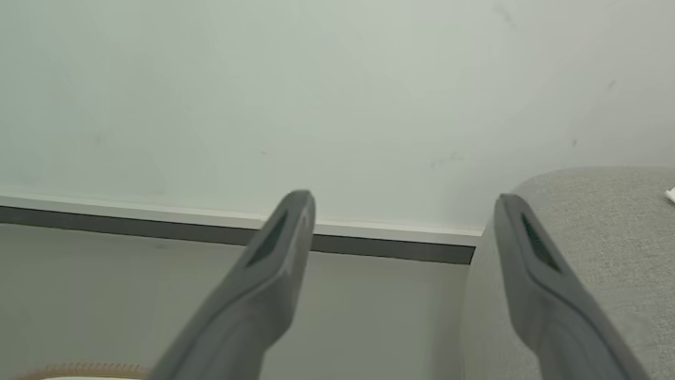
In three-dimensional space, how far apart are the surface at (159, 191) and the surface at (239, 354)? Roughly 832 millimetres.
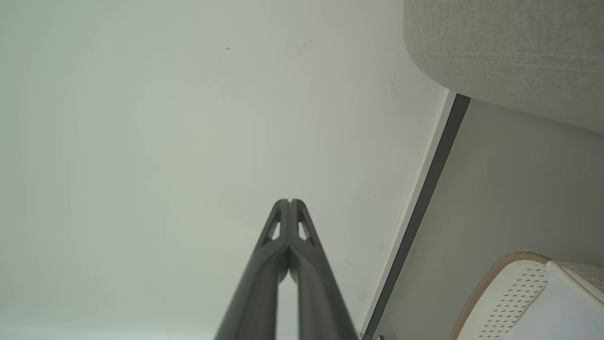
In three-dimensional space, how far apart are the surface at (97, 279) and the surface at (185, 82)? Roughly 720 millimetres.
